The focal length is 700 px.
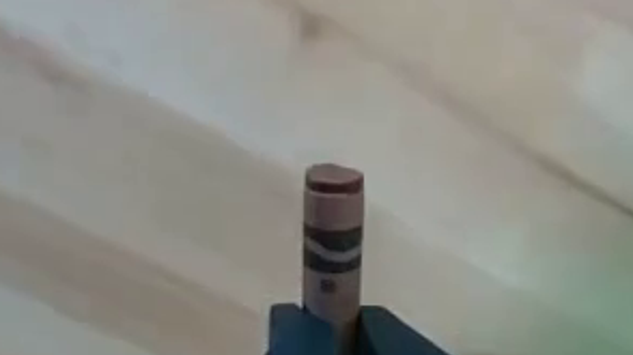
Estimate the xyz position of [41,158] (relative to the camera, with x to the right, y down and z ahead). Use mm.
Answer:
(-80, -6, 202)

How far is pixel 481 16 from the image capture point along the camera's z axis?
8.81 inches

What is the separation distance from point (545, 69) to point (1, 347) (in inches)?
7.38

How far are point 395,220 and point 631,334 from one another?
9.1 centimetres

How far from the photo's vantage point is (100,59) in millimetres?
204

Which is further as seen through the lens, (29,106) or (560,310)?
(560,310)

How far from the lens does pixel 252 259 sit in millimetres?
213

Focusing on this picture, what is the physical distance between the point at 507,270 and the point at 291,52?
0.097 meters

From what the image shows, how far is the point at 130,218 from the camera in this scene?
0.206 metres

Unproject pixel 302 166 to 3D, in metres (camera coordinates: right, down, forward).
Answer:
(-0.004, -0.003, 0.215)

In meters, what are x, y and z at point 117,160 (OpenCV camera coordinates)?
(-0.059, -0.005, 0.205)

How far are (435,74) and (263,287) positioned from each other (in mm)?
84

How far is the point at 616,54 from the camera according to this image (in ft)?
0.760

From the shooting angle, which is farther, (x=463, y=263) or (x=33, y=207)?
(x=463, y=263)

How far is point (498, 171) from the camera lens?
22.5 centimetres

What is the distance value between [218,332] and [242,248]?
0.027 meters

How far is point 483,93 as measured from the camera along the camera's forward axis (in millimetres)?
224

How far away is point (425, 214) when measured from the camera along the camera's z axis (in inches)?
8.73

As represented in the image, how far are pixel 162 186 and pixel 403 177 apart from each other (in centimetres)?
7.4

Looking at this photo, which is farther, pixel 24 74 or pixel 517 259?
pixel 517 259

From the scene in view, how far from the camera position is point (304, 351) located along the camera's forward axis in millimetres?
86
